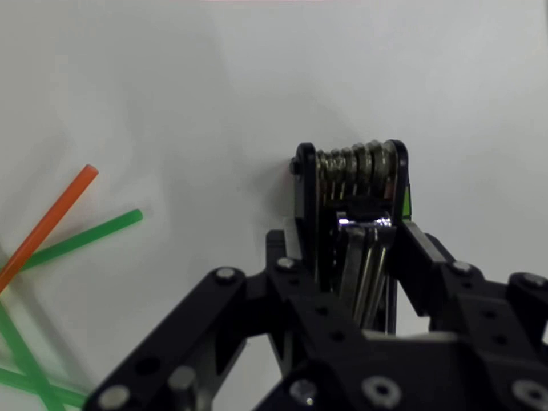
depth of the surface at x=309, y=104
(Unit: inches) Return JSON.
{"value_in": 9.8}

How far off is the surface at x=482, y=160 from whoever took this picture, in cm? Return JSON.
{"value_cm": 26.6}

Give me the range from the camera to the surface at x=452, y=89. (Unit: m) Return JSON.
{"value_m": 0.257}

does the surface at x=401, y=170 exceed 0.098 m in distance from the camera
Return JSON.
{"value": true}

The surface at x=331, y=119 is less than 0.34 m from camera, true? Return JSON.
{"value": true}

